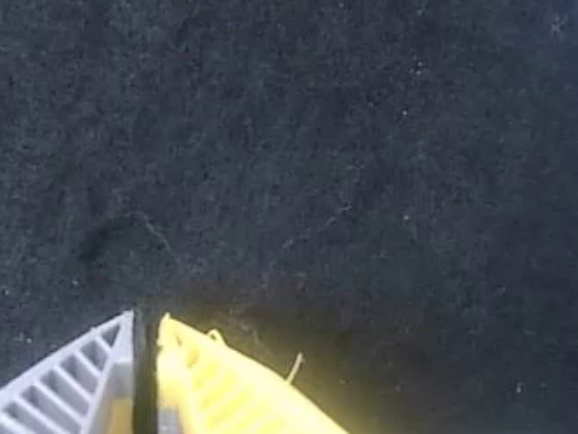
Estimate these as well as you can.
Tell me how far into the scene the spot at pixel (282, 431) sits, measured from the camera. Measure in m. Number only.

0.097

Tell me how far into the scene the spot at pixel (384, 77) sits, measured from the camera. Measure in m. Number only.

0.139

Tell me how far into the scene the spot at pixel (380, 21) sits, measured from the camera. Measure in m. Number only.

0.140

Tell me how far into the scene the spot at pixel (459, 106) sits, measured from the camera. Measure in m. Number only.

0.140

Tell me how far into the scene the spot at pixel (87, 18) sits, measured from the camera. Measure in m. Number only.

0.135

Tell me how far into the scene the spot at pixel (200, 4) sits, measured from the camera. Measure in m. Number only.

0.137

